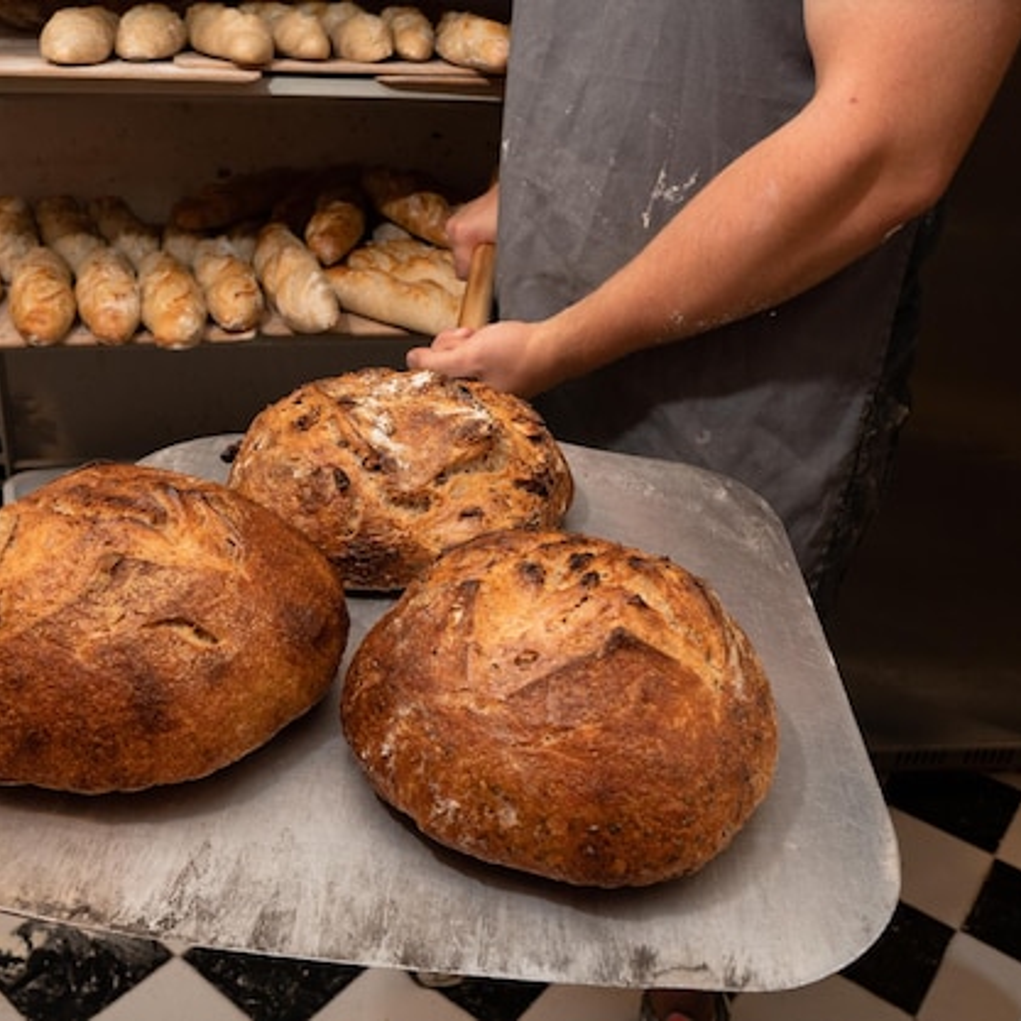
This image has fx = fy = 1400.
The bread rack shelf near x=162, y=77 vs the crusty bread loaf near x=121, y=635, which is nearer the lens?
the crusty bread loaf

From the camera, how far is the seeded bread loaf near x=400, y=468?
105.1 cm

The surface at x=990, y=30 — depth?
97.0 cm

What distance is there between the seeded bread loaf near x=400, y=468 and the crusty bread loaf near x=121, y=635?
26.2 cm

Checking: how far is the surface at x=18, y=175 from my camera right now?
187.3 cm

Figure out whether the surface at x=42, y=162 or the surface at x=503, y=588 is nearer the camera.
the surface at x=503, y=588

